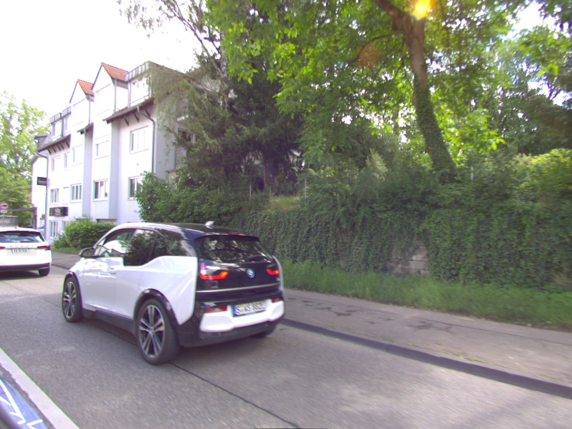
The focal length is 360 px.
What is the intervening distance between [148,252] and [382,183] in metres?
8.90

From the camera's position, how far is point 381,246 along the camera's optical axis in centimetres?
922

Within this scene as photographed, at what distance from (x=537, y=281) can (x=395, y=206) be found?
341 cm

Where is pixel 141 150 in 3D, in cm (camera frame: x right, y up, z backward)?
(-798, 346, -1980)

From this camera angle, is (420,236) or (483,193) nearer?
(483,193)

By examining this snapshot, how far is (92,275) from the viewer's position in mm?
10607

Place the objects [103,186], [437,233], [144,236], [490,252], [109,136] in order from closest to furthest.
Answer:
1. [490,252]
2. [437,233]
3. [144,236]
4. [109,136]
5. [103,186]

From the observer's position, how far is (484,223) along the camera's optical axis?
7.75 meters

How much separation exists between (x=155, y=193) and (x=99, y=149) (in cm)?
947

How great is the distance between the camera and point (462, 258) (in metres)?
8.00

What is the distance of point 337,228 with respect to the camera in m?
10.2

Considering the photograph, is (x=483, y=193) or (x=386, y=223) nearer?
(x=483, y=193)

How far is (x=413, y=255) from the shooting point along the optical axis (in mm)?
8807

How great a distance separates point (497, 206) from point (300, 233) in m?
5.27

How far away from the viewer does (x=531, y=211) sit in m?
7.25

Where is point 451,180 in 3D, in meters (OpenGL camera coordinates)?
(4.23, 0.86, -9.08)

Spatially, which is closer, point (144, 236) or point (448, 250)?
point (448, 250)

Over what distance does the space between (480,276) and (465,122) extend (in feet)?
14.3

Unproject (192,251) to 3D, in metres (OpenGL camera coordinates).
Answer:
(-2.95, -1.12, -11.32)

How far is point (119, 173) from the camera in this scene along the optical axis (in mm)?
21615

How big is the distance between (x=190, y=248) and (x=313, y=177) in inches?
176

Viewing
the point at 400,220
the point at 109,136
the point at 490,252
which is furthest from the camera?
the point at 109,136

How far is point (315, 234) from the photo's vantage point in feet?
34.6
